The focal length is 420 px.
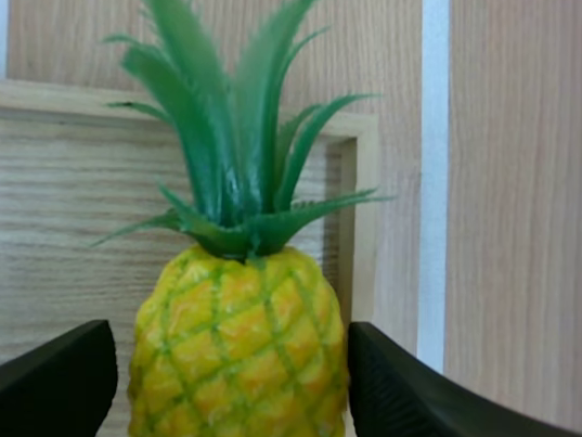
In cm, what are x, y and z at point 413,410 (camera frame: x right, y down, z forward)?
(2.1, 3.3, 7.1)

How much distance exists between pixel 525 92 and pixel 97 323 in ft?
0.608

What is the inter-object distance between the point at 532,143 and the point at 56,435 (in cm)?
19.6

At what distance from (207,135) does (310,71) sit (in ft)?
0.267

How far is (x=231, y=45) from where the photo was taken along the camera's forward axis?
15.4 centimetres

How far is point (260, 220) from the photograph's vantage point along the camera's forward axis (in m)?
0.094

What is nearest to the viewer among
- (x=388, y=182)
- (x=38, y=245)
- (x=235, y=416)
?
(x=235, y=416)

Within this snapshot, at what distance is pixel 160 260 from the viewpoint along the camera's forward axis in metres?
0.140

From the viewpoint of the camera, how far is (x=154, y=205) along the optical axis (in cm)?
14.0

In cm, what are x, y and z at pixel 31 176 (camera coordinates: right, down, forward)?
(-8.3, -1.4, 13.2)

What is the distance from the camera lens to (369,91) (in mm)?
165

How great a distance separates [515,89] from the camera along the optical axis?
17.9 cm

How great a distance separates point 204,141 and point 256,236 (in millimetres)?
24

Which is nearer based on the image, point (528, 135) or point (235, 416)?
point (235, 416)

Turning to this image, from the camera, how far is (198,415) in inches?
3.58

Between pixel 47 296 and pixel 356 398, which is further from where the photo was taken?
pixel 47 296

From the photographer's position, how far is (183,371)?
9.1cm

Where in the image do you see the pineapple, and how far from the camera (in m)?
[238, 350], 0.090 m
